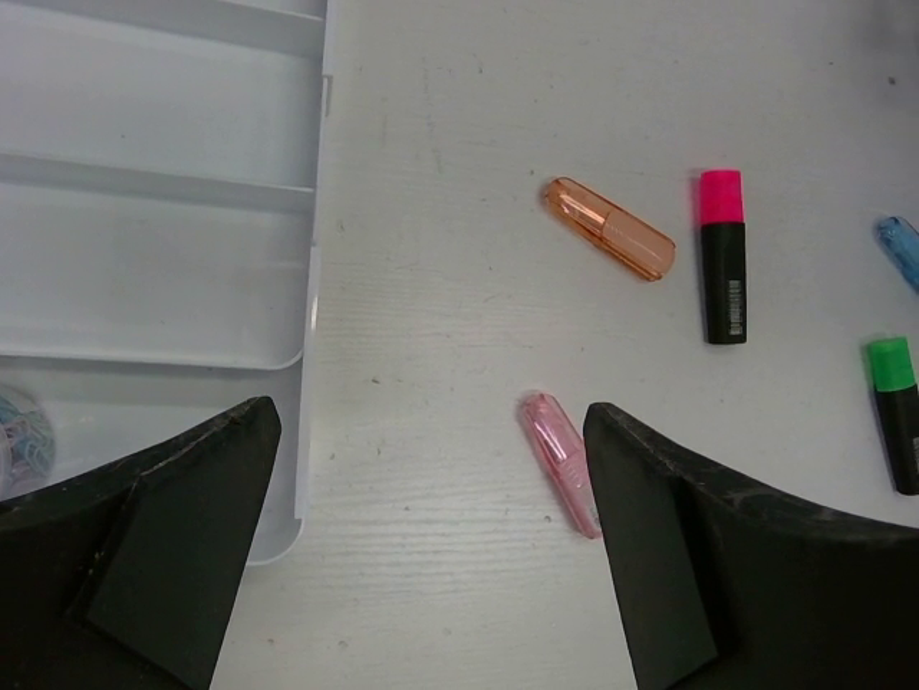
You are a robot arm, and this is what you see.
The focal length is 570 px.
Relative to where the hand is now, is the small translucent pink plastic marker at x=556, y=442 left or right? right
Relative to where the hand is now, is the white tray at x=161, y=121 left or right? left
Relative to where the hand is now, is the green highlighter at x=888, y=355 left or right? right
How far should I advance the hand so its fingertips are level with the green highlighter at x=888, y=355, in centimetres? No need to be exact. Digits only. 15
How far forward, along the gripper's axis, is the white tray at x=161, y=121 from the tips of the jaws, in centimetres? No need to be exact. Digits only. 17
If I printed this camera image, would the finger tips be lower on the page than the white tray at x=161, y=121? yes
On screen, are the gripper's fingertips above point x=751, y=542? yes
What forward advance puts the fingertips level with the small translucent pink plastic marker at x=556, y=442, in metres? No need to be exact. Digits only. 0.07
